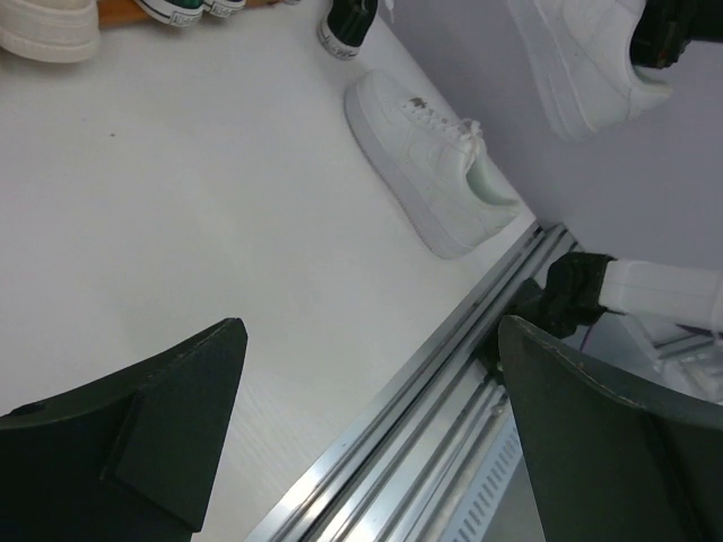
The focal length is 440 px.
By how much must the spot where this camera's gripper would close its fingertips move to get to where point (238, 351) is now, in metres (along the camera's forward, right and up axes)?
(-0.006, -0.043, -0.007)

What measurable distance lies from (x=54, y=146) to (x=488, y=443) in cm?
49.4

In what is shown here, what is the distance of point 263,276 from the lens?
41.1cm

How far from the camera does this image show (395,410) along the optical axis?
431mm

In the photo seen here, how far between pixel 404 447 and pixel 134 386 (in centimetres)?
37.1

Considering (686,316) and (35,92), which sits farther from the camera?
(686,316)

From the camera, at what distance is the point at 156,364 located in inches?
3.95

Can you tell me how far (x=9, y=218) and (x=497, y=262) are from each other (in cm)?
55.5

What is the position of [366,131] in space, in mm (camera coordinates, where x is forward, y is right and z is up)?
(565, -1, 180)

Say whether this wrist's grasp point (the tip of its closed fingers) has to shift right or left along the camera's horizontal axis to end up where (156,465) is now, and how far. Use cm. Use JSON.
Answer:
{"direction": "left", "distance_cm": 4.4}

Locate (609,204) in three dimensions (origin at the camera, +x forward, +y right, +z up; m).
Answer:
(0.742, 0.410, 0.113)

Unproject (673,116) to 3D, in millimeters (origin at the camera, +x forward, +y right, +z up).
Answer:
(636, 447, 226)

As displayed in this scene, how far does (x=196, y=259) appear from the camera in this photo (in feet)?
1.248

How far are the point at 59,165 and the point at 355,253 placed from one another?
0.279 metres

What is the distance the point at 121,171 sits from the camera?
0.376 meters

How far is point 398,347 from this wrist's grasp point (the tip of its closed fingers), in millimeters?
325

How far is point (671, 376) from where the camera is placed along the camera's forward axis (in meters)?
0.781

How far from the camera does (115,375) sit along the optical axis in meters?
0.096

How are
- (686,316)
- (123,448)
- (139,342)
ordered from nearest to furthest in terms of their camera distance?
(123,448), (139,342), (686,316)

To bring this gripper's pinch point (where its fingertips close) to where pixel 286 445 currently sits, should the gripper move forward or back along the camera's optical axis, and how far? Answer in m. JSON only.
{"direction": "forward", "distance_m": 0.206}

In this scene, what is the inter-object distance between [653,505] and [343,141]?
0.540 m

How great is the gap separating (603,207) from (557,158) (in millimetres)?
114

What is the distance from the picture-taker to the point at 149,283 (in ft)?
1.144

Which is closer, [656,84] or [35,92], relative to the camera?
[35,92]

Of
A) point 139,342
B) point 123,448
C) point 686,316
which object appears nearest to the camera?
point 123,448

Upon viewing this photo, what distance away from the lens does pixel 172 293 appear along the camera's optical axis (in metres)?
0.356

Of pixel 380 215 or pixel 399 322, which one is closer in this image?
pixel 399 322
